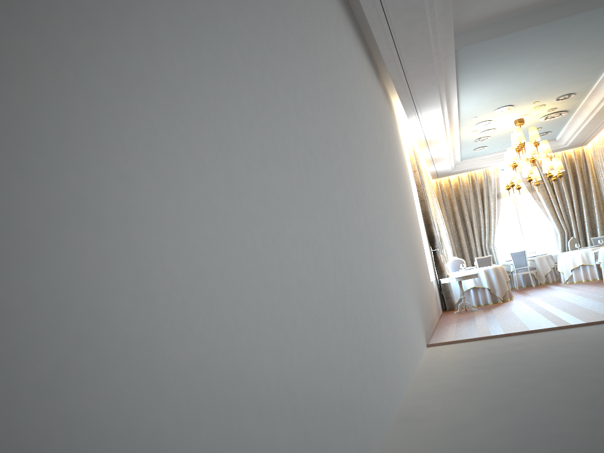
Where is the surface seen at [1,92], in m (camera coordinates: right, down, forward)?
(-0.56, -0.25, 0.97)

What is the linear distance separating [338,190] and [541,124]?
12.3 m

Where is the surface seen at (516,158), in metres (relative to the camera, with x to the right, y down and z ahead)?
(5.21, -1.64, 12.66)

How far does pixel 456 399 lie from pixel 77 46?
12.8 ft

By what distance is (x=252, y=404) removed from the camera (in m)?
1.70

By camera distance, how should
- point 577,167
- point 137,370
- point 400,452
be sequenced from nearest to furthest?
point 137,370 < point 400,452 < point 577,167

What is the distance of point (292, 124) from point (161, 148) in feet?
4.82

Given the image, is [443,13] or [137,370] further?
[443,13]

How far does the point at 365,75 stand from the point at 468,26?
2395 mm

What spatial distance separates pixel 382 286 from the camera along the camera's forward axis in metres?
4.67

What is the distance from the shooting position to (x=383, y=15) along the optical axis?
6.20m

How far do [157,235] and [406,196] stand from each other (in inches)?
313

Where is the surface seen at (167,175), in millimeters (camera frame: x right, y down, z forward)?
(-381, -144, 1480)

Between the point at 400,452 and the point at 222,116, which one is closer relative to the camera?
the point at 222,116

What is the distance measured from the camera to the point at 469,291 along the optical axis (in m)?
12.1

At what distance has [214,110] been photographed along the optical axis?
190 cm

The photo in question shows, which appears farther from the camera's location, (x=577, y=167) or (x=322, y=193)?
(x=577, y=167)

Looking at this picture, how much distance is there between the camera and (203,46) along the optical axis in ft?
6.29

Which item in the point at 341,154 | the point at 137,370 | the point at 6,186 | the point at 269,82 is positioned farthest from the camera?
the point at 341,154

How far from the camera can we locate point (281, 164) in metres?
2.53

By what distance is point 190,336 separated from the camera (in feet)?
4.67

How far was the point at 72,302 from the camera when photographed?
103cm

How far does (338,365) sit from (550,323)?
18.1 feet
